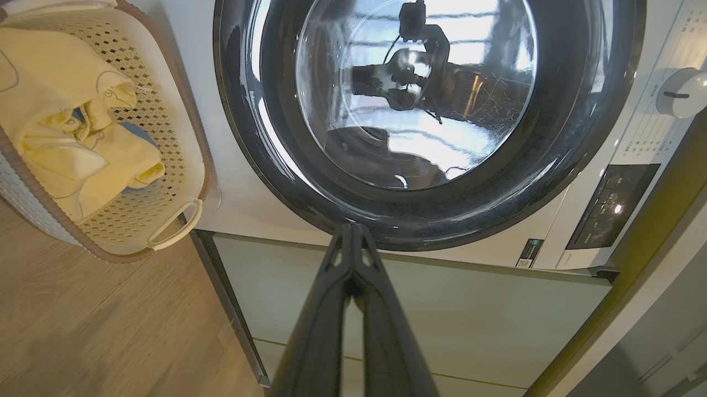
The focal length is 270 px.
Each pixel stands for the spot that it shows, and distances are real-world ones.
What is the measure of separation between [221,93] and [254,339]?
2.390 feet

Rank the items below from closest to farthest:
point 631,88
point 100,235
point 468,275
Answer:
point 631,88, point 100,235, point 468,275

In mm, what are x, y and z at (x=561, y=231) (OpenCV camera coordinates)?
(319, 60, 404)

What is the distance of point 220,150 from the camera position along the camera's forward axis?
46.0cm

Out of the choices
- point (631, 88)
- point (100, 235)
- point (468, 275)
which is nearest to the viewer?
point (631, 88)

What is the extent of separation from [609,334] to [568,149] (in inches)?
15.43

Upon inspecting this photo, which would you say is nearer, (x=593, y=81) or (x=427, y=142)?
(x=593, y=81)

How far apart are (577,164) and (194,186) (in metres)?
0.566

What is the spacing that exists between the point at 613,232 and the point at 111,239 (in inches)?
29.27

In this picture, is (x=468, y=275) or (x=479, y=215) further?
(x=468, y=275)

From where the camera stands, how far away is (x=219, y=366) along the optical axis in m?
0.800

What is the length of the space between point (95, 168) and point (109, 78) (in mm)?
119

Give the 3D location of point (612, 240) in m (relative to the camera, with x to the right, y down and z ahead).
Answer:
(0.411, 0.077, 0.409)

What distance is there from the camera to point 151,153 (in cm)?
40.2

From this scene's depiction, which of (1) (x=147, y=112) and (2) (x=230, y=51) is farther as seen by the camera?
(1) (x=147, y=112)

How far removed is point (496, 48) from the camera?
319 mm

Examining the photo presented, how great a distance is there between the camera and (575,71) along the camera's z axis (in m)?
0.290

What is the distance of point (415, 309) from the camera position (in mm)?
558

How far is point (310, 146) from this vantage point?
1.373 feet

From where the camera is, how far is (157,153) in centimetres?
40.9

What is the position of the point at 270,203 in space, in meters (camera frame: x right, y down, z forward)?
(-0.150, 0.021, 0.495)

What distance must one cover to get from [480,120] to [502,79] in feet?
0.185

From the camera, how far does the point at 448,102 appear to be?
1.203 ft
